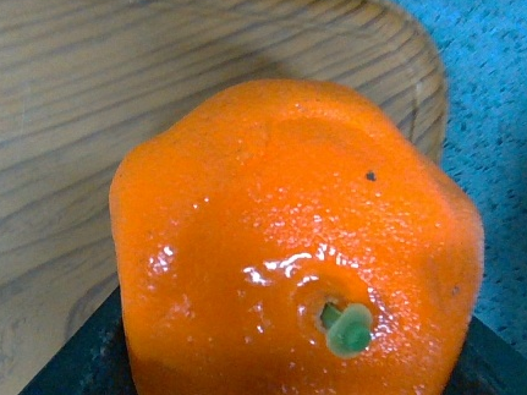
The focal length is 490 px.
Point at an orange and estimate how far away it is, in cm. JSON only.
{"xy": [300, 257], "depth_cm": 7.0}
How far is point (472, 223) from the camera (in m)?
0.077
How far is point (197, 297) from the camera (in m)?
0.073
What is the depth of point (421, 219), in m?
0.072
